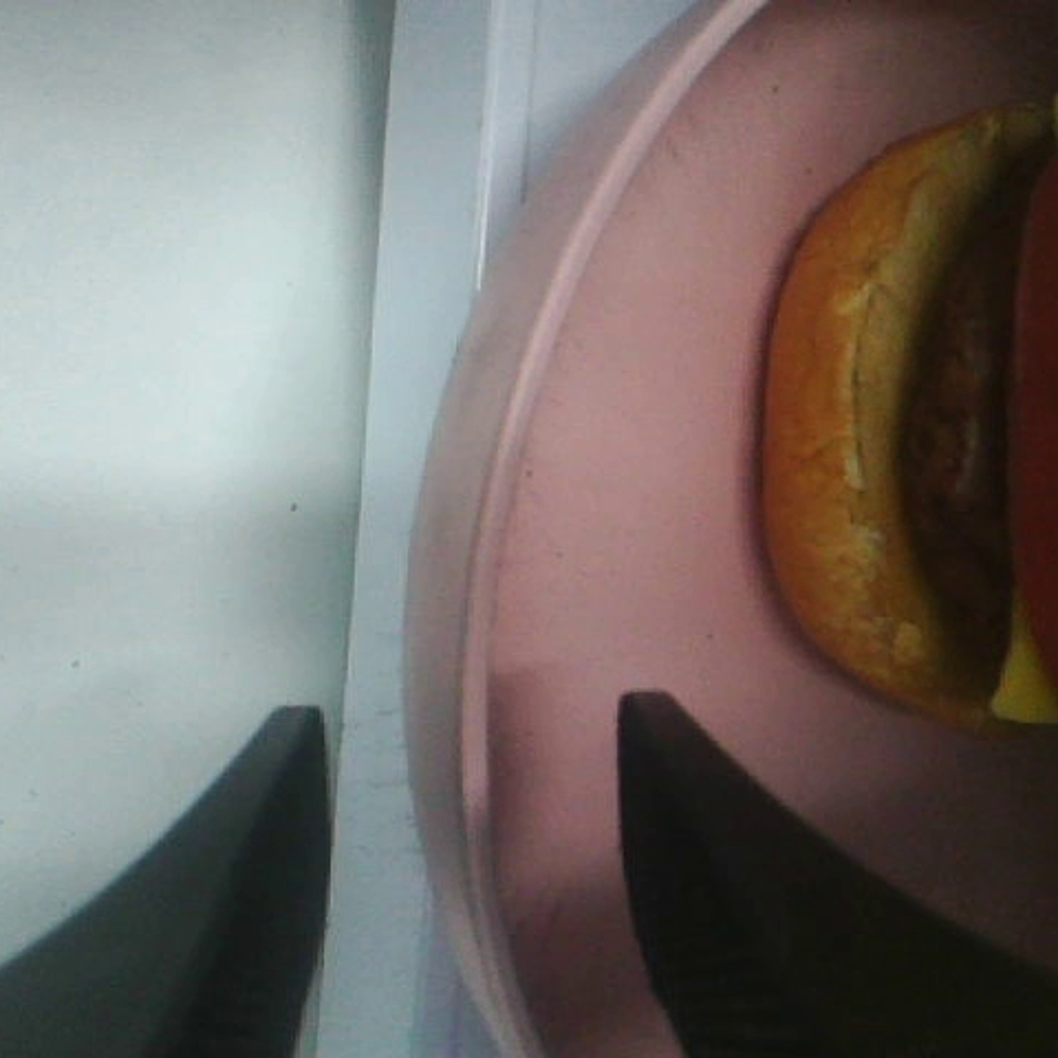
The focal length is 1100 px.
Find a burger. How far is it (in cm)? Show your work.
Location: (964, 417)
Edges: (965, 115), (965, 728)
Size in the image = 728 - 115 = 613 px
Actual size: about 10.0 cm
Depth = focal length * actual size / size in the image = 1100 * 10.0 / 613 = 17.9 cm
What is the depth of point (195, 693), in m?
0.194
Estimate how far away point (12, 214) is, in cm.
16.9
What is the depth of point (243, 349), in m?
0.193
